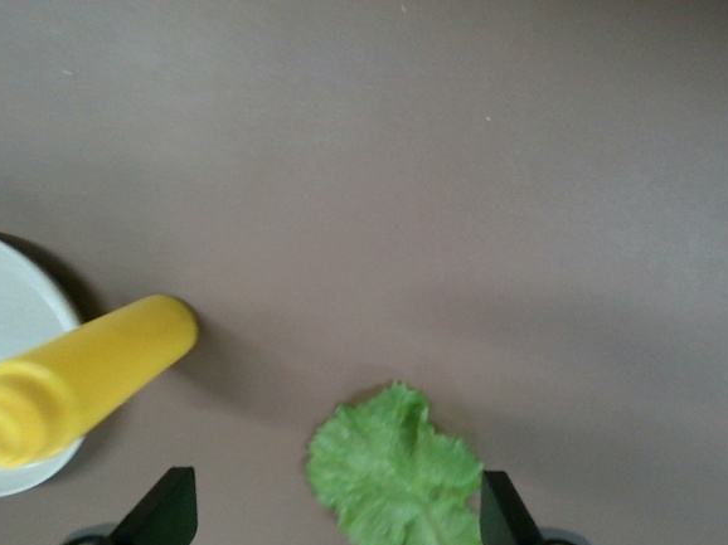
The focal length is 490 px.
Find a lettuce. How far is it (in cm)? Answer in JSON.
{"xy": [398, 481], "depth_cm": 34.7}
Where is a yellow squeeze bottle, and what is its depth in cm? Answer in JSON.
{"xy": [39, 399], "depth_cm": 20.0}
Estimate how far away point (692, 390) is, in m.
0.336
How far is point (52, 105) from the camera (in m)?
0.312
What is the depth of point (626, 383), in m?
0.337
